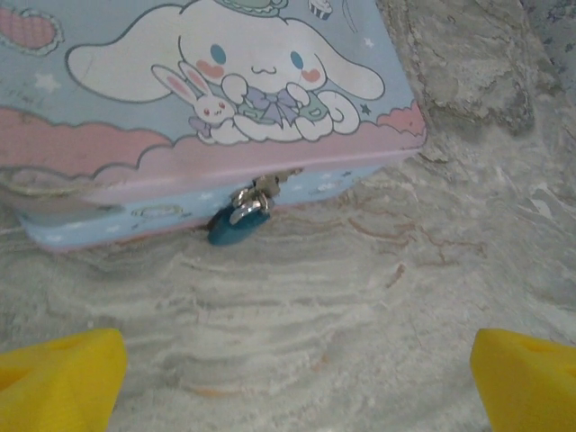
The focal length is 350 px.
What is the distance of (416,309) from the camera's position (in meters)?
0.235

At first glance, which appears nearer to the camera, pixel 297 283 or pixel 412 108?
pixel 412 108

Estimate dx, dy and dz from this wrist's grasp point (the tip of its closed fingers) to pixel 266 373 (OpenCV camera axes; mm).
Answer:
(-14, 43, 81)

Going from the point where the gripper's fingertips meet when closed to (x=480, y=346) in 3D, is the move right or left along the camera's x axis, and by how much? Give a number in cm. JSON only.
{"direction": "right", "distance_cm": 4.7}

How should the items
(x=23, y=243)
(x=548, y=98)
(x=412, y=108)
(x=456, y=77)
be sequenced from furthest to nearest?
(x=548, y=98) > (x=456, y=77) > (x=412, y=108) > (x=23, y=243)

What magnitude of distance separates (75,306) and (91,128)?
0.085 meters

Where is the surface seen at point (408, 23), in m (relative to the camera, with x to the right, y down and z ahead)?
(0.116, -0.193, 0.351)

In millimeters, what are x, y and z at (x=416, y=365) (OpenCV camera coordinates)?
(78, 94, 220)

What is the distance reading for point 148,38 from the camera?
114mm

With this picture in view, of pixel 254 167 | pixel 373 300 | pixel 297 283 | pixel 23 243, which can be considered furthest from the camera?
pixel 373 300

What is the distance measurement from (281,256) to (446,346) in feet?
0.443

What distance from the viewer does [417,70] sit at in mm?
330

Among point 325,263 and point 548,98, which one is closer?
point 325,263

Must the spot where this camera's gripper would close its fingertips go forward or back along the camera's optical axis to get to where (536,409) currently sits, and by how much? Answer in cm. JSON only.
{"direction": "back", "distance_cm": 2.3}

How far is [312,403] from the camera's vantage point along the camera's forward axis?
180 millimetres

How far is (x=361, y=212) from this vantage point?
0.238m

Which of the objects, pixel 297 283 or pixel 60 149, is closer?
pixel 60 149

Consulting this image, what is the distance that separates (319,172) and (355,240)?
0.286 ft

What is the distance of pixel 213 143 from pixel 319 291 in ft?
0.388

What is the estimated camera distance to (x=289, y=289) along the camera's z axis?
19.4 centimetres

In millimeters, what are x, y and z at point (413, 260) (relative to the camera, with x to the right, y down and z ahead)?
(85, 31, 248)

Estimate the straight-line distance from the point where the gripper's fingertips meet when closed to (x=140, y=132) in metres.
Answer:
0.076

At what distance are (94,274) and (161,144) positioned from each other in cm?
8.0

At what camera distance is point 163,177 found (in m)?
0.102

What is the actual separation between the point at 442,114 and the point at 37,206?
328 mm

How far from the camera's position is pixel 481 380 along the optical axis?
90mm

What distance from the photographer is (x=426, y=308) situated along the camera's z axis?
0.240m
